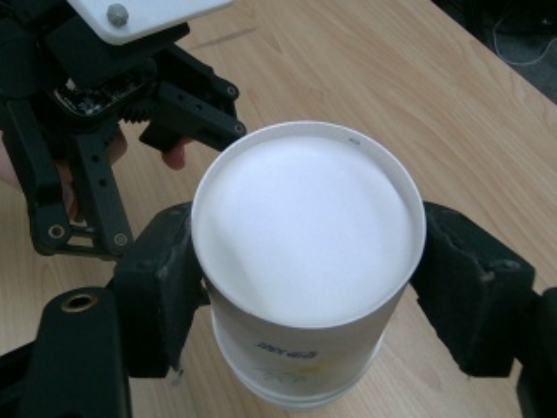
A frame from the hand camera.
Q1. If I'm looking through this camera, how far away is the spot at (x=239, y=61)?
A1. 40.3 cm

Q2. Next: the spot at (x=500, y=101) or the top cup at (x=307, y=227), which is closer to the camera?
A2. The top cup at (x=307, y=227)

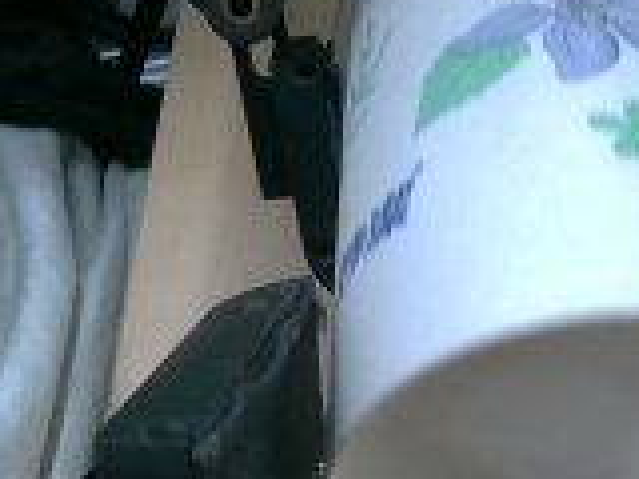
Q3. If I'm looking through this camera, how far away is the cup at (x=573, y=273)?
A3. 6.3 cm

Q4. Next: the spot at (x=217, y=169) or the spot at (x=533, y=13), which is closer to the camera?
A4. The spot at (x=533, y=13)

